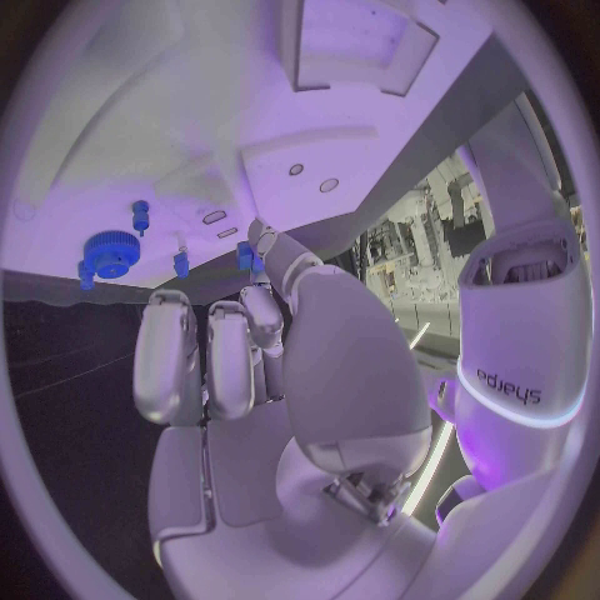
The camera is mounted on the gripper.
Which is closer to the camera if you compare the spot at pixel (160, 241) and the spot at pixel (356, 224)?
spot at pixel (160, 241)
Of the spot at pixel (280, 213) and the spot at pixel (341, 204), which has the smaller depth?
spot at pixel (280, 213)
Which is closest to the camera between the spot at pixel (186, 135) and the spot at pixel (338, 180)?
spot at pixel (186, 135)
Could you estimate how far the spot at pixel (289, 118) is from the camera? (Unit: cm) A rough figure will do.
9
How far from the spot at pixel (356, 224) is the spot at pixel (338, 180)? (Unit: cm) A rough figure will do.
22
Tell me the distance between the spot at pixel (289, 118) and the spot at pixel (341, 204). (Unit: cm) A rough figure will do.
16
